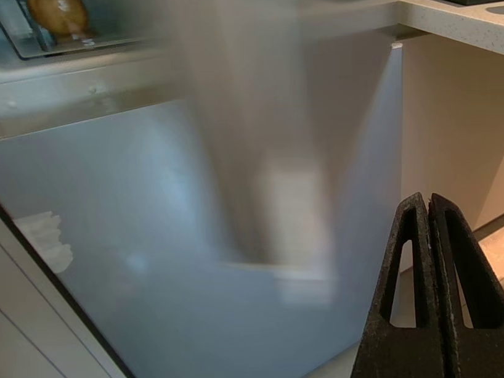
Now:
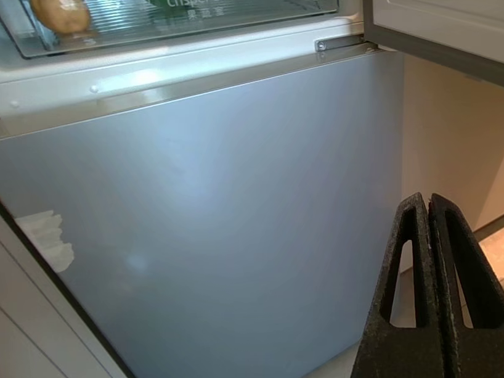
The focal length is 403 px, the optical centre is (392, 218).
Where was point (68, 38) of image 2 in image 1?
[65, 39]
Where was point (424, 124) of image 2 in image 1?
[423, 123]
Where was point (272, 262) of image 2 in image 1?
[271, 263]
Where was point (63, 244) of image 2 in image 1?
[61, 245]
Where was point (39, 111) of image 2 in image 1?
[37, 112]
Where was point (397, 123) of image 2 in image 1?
[396, 123]
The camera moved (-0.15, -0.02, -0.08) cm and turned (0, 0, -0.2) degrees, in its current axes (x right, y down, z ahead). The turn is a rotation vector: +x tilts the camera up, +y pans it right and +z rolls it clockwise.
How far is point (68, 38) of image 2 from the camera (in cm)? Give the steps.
In image 1: (65, 39)
Lens distortion: small
With the camera's turn undone = (65, 39) rotated by (0, 0, 0.2) degrees = (66, 38)
Shift in x = 66 - 68 = -2 px, too small to triangulate
Estimated depth ≈ 53.4 cm
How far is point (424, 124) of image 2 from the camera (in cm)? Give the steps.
In image 1: (423, 123)
Lens distortion: small
With the camera's turn undone = (423, 123) rotated by (0, 0, 0.2) degrees = (423, 123)
Shift in x = 423 - 424 = -1 px, too small to triangulate
Estimated depth ≈ 95.8 cm
